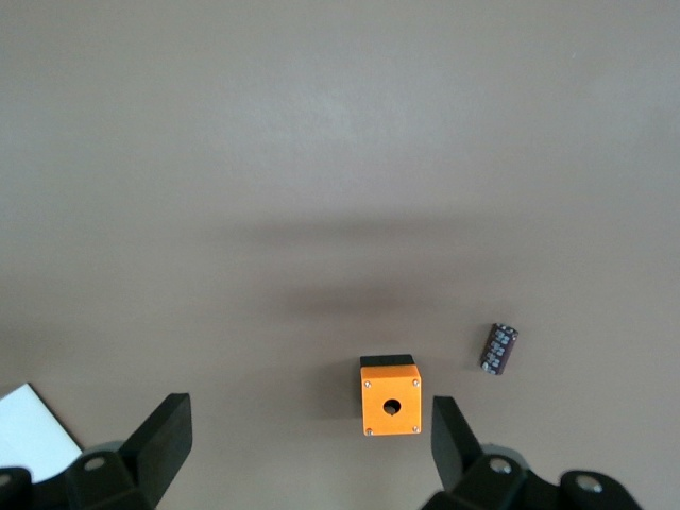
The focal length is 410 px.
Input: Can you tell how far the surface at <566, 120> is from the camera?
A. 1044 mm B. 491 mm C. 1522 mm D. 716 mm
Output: B
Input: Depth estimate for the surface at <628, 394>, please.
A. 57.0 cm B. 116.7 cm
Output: A
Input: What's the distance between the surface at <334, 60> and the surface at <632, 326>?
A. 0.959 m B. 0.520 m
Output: B
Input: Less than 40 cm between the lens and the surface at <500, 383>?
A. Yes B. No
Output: B
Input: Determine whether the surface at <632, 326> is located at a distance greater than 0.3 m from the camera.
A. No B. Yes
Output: B
